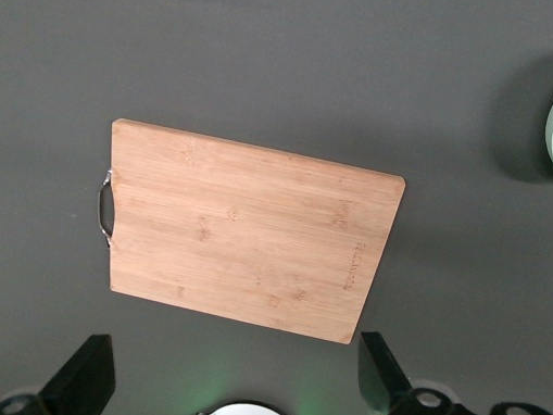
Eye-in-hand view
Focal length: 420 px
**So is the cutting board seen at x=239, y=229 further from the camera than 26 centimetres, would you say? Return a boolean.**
true

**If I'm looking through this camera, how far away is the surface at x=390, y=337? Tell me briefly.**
56.4 centimetres or so.

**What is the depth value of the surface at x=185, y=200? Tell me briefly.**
Its depth is about 49.4 centimetres.

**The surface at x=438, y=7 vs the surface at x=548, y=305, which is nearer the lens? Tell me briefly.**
The closer one is the surface at x=438, y=7.

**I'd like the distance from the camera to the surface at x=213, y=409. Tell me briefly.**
I'd say 65.8 centimetres.

